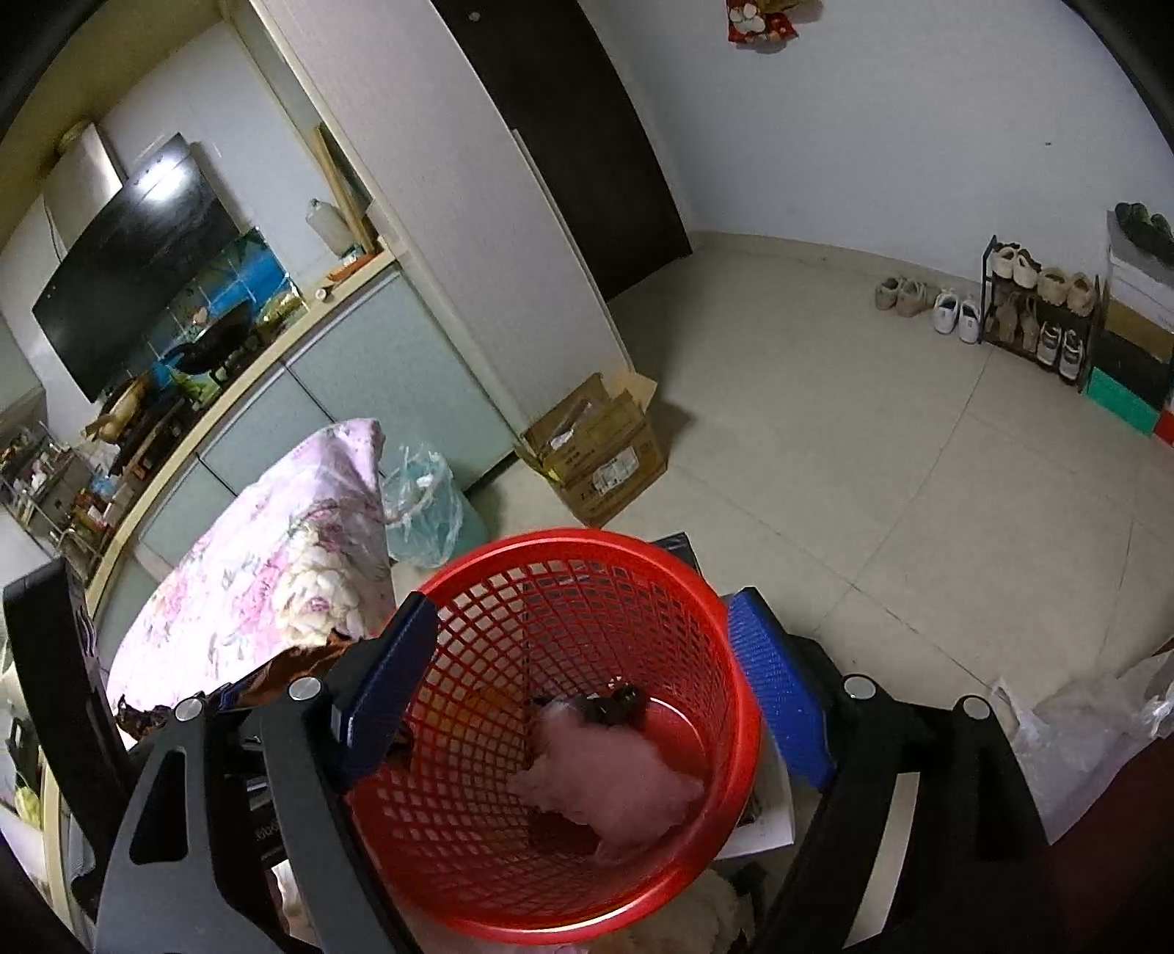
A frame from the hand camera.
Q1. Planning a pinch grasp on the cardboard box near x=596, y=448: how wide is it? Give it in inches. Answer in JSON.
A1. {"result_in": 11.7}

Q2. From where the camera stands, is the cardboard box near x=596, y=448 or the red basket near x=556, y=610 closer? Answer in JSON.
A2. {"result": "red basket"}

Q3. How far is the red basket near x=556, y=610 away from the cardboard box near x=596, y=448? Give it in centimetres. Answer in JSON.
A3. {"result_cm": 76.9}

